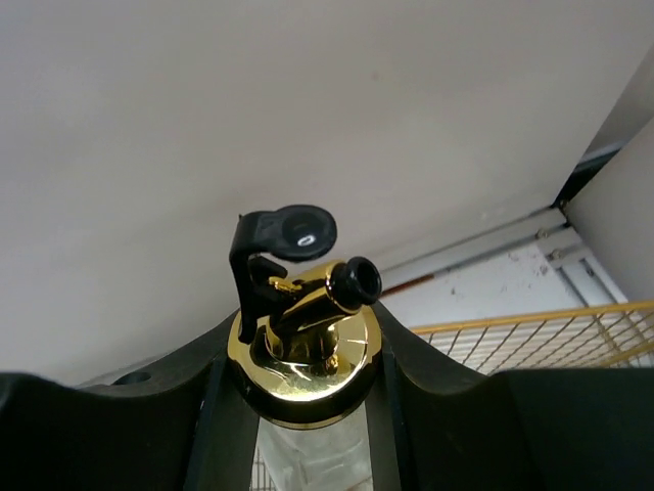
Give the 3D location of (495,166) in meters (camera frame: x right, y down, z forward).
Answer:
(0.150, -0.074, 0.363)

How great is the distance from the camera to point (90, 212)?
0.248 metres

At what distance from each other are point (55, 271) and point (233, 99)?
18.1cm

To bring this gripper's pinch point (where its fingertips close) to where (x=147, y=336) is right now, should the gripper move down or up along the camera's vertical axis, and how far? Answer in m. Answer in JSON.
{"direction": "down", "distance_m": 0.067}

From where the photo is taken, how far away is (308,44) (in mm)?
207

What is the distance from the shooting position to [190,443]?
64mm

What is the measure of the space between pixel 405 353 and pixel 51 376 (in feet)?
1.440

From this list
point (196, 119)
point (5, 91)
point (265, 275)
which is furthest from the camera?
point (196, 119)

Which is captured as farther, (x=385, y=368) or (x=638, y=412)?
(x=385, y=368)

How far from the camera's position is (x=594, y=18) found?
259 mm

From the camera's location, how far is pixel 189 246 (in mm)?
306

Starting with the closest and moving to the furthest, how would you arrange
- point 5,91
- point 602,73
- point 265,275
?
1. point 265,275
2. point 5,91
3. point 602,73

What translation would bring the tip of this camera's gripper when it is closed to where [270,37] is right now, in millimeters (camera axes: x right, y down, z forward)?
(-24, -123, 48)

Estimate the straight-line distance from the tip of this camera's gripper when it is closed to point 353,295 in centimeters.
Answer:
6.4

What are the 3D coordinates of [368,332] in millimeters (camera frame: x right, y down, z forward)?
(10, 21, 102)

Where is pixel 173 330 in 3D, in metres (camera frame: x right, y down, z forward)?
(-0.156, 0.083, 0.404)

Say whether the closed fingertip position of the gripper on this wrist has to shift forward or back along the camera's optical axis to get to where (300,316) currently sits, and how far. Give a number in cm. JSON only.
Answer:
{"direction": "back", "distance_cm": 5.7}

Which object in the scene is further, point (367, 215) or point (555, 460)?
point (367, 215)

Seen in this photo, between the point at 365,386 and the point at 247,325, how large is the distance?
0.103 feet

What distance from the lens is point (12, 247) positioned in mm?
249

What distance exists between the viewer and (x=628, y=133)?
426mm

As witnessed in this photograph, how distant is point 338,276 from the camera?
0.088 metres

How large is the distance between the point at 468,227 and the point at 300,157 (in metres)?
0.250

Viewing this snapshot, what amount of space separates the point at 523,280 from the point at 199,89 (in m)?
0.370

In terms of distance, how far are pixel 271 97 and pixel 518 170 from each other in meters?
0.266

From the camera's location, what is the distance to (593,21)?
261 mm
